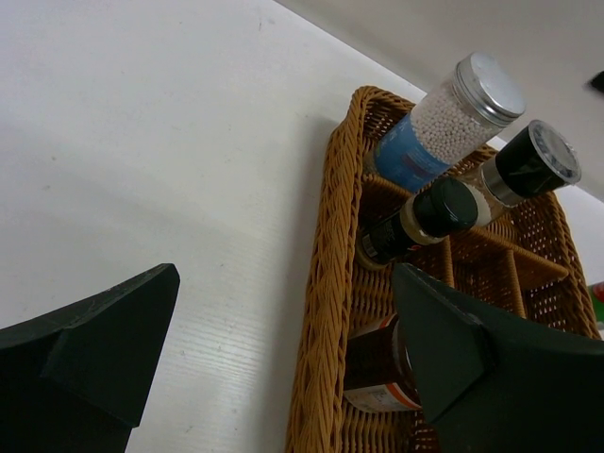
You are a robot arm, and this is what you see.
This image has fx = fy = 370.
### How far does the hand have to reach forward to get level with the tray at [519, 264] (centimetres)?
The tray at [519, 264] is 12.9 cm ahead.

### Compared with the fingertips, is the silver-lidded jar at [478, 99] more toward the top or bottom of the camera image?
The silver-lidded jar at [478, 99] is nearer the top of the camera image than the fingertips.

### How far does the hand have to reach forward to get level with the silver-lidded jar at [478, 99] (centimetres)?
The silver-lidded jar at [478, 99] is 14.8 cm ahead.

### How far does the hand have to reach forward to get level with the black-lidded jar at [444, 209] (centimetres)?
The black-lidded jar at [444, 209] is 8.6 cm ahead.

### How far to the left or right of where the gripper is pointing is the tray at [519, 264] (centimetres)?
Close to 23.4 cm right.

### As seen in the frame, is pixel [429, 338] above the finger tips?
No.

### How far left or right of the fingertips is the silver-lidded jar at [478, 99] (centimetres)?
For the silver-lidded jar at [478, 99]: 13.2 cm right.

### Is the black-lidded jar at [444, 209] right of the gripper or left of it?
right

